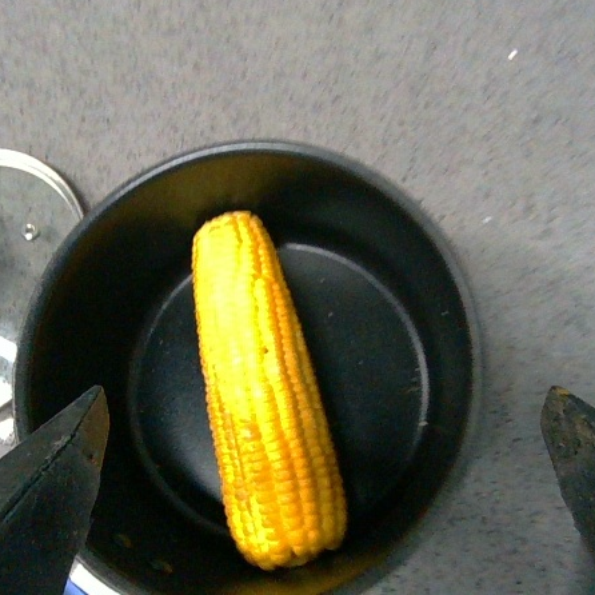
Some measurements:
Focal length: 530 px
Q: What does the corn measure across? I need it in inches. Format: JSON
A: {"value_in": 1.9}
Q: Roughly how long would you say the corn is? I need it in inches. Format: JSON
A: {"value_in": 5.9}
